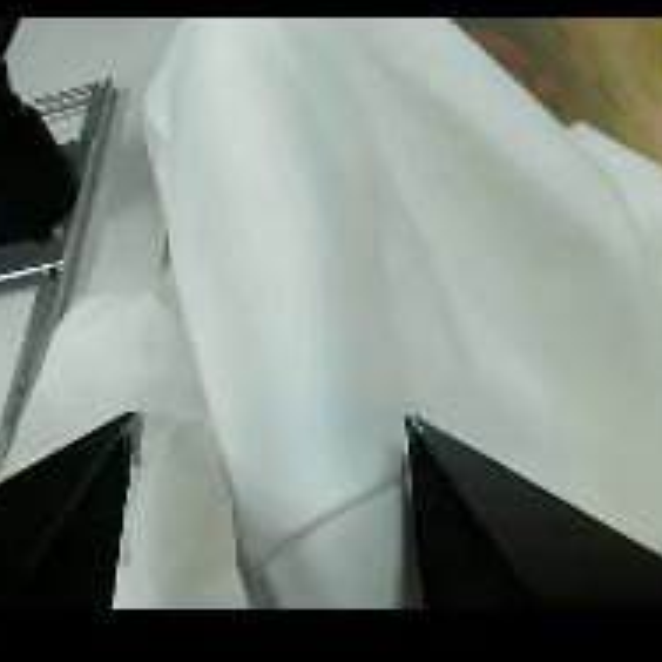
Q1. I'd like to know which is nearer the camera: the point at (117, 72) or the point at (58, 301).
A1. the point at (58, 301)

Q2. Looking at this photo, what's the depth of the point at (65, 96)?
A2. Around 34.8 inches.

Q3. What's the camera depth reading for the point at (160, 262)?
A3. About 25.5 inches.

